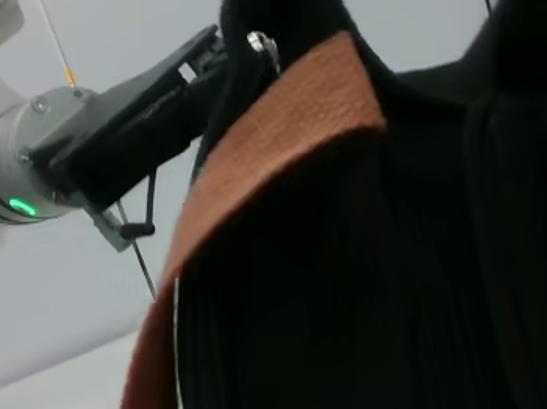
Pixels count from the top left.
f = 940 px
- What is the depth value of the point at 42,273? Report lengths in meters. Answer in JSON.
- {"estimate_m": 0.853}
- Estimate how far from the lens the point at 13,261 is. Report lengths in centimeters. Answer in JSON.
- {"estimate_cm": 84.4}
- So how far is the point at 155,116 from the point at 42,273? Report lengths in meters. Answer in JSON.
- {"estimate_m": 0.532}
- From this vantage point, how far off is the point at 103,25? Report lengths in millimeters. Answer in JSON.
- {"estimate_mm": 831}
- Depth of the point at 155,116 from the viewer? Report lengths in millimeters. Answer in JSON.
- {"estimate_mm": 354}
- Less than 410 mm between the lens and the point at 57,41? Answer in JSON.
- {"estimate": false}
